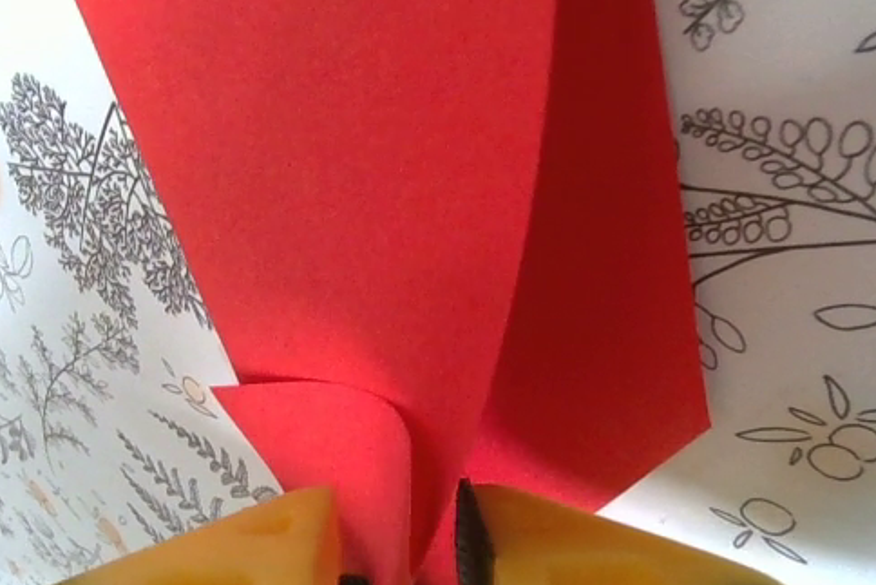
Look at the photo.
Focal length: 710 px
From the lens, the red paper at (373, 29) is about 8.8 cm away.
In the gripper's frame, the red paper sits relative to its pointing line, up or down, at 5.9 cm up.
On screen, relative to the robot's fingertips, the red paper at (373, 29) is higher.
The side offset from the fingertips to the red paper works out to 0.3 cm to the left.
